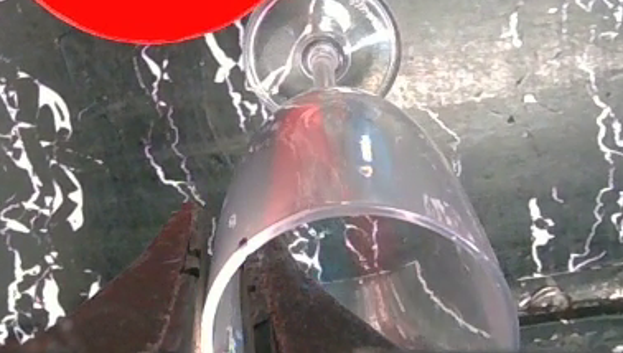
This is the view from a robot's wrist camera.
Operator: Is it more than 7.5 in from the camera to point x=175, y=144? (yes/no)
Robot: yes
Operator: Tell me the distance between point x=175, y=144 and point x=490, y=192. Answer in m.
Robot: about 0.161 m
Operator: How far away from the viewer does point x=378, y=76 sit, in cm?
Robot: about 34.9 cm
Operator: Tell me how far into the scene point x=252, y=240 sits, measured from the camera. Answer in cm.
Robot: about 12.1 cm
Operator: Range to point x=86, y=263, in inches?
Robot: about 14.8 in
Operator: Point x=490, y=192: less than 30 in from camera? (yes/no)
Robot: yes
